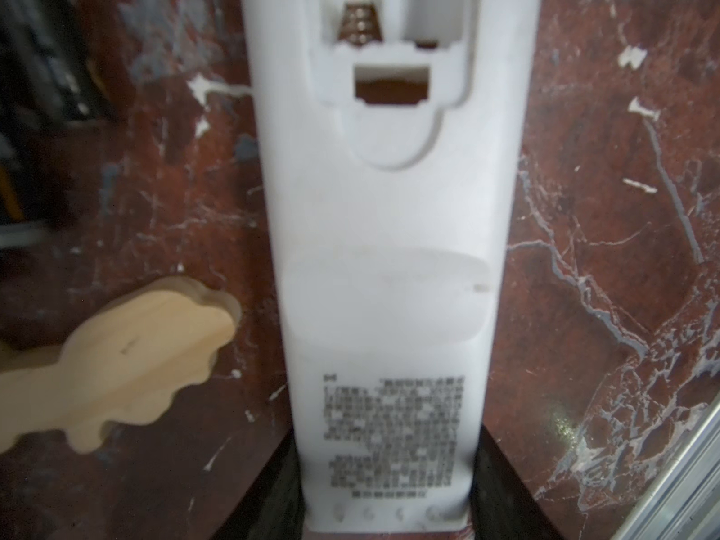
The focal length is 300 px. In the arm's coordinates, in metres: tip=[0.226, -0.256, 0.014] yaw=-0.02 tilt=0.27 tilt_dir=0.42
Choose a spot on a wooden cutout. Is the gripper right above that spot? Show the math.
Wooden cutout: at (140, 351)
Spot straight below the gripper: (386, 444)
Error right in the picture ≈ -0.056 m
Error up in the picture ≈ 0.041 m
Picture right, in the arm's axes = (cos(yaw), sin(yaw)) = (cos(-0.02), sin(-0.02)) = (1.000, -0.020)
Picture up, in the arm's axes = (-sin(yaw), cos(yaw)) = (0.020, 1.000)
Move = error right × picture right + error up × picture up = -0.056 × (1.000, -0.020) + 0.041 × (0.020, 1.000) = (-0.055, 0.042) m
Target = tip + move = (0.226, -0.256) + (-0.055, 0.042) = (0.171, -0.214) m
Distance to move = √((-0.055)² + 0.042²) = 0.069 m
Lined up (within 0.02 m)? 0.069 ≥ 0.02, so no
